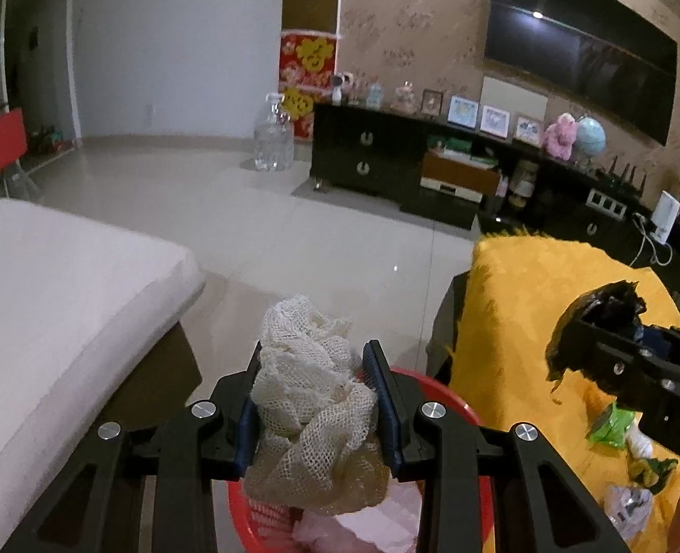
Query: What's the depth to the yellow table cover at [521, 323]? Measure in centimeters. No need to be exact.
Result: 35 centimeters, roughly.
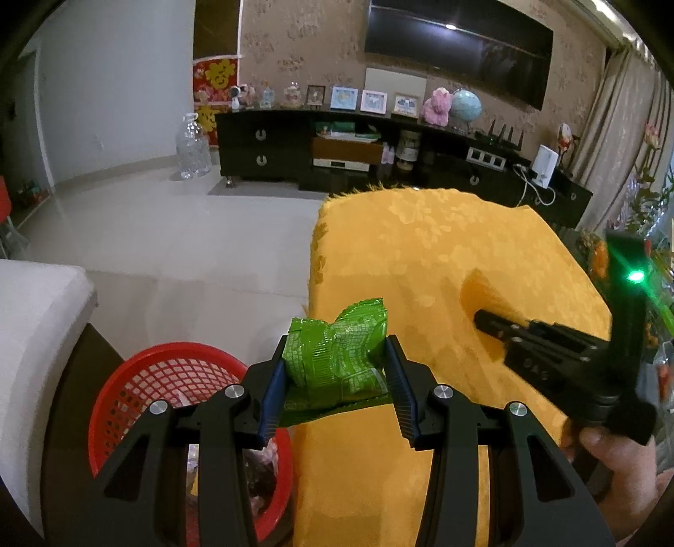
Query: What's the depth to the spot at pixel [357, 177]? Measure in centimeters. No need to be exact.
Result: 125 centimeters, roughly.
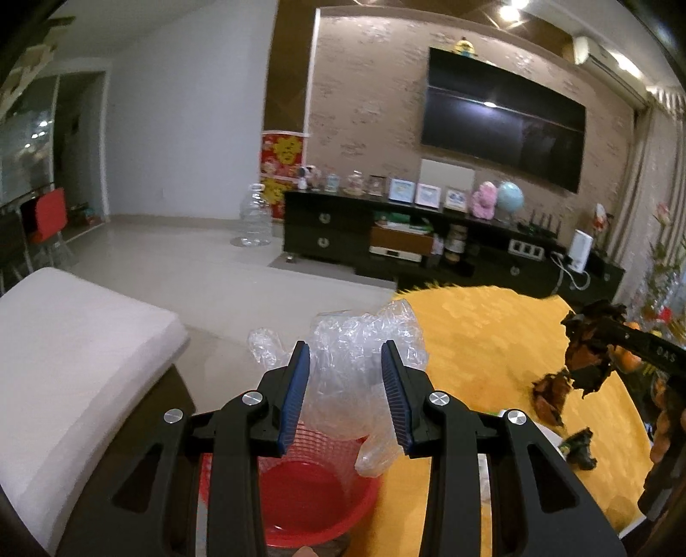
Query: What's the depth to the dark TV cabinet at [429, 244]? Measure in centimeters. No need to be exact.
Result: 138 centimeters, roughly.
